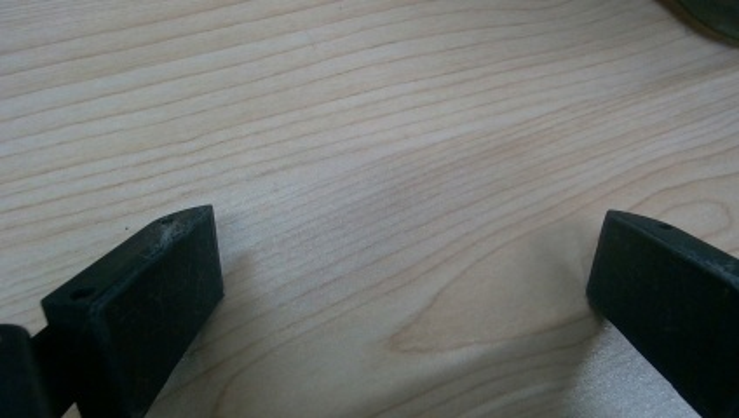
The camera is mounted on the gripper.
Out of the spot at pixel (680, 51) and the spot at pixel (243, 347), closest to the camera is the spot at pixel (243, 347).
The spot at pixel (74, 58) lies at a distance from the spot at pixel (680, 51) of about 21.2cm.
Of the two, the spot at pixel (107, 93) and the spot at pixel (298, 232), the one nearest the camera is the spot at pixel (298, 232).
The image puts the spot at pixel (70, 65) at a depth of 12.9cm.
Along the camera's viewing axis, the spot at pixel (257, 152) is 11.4cm out.
